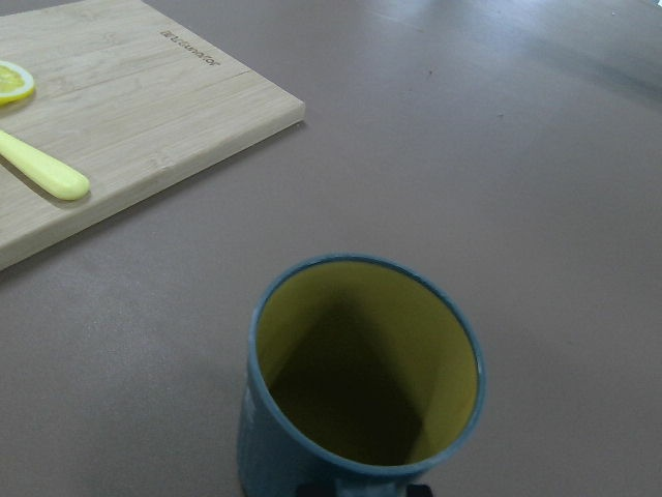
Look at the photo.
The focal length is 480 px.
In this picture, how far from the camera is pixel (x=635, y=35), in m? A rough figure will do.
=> 0.81 meters
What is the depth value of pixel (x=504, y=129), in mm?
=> 487 millimeters
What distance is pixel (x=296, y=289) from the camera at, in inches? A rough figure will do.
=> 7 inches
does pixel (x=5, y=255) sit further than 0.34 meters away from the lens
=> no
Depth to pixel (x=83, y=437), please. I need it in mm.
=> 212 millimeters
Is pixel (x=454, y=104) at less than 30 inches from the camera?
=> yes
